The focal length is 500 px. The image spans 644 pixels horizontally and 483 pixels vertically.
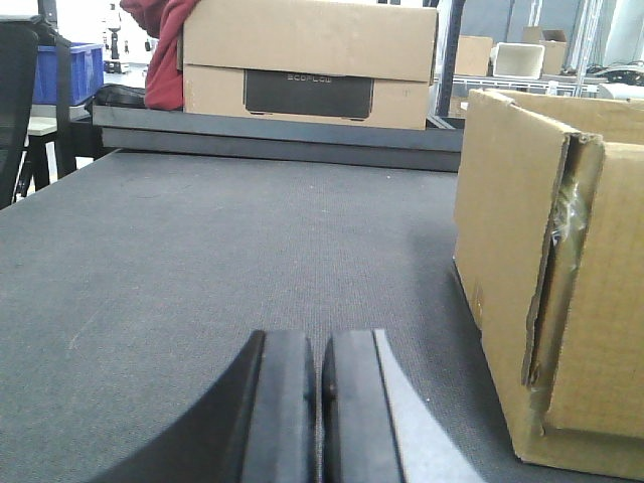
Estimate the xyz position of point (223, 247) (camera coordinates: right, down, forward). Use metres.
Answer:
(-0.098, 0.032, 0.571)

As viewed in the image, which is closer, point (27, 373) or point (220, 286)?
point (27, 373)

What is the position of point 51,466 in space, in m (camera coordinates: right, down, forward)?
(-0.143, 0.138, 0.279)

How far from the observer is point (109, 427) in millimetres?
308

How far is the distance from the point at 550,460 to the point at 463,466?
270mm

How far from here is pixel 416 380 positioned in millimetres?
365

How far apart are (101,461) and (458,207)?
0.414 m

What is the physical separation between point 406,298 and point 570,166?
0.258 m

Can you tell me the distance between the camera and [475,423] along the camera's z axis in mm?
327

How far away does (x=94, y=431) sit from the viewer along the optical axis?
30.4 cm

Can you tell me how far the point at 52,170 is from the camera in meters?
1.345

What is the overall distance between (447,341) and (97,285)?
32.1 cm

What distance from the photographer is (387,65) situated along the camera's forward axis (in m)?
0.930

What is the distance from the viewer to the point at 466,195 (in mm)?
502

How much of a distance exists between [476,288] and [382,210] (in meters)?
0.298

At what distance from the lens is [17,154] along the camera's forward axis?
1.001 metres

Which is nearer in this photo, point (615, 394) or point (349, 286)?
point (615, 394)

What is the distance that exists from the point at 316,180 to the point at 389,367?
757 mm

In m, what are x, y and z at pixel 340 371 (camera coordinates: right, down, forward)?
(0.005, 0.027, 0.087)

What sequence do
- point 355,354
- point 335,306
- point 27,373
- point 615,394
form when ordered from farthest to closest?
point 335,306 > point 27,373 > point 615,394 > point 355,354

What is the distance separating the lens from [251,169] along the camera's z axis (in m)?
0.877

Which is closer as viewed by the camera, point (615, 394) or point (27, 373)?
point (615, 394)

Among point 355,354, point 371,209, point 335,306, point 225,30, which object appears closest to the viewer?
point 355,354
